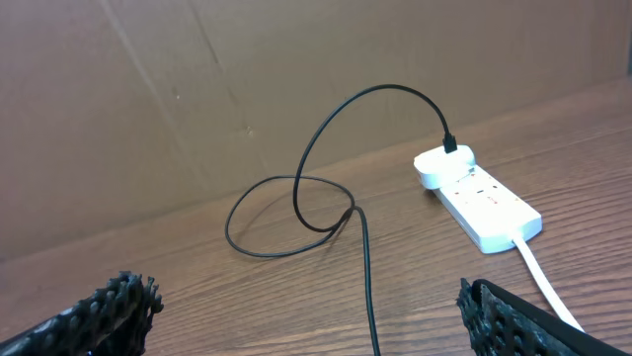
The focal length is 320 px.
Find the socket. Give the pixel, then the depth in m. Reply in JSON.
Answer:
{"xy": [489, 208], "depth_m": 0.335}

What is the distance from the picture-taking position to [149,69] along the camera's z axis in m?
0.576

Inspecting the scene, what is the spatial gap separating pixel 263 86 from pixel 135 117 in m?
0.262

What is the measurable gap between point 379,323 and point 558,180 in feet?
0.904

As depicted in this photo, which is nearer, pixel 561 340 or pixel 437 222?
pixel 561 340

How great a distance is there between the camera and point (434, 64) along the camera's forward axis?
546 mm

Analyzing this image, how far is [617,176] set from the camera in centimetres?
34.7

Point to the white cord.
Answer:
(538, 272)

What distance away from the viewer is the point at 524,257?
10.93 inches

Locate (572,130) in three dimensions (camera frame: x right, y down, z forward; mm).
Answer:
(370, -66, 454)

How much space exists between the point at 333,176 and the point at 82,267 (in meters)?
0.511

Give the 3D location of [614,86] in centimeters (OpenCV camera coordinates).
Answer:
(49.4, -14.7, 52.2)

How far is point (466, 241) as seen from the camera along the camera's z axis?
0.338 meters

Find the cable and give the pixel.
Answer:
[365,267]

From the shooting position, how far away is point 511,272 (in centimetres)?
28.9

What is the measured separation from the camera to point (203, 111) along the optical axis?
0.606m

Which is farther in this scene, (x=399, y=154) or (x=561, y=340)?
(x=399, y=154)

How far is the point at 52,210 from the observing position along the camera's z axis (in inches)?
29.02

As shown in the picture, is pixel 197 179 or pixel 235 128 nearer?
pixel 235 128

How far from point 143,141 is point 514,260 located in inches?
25.59
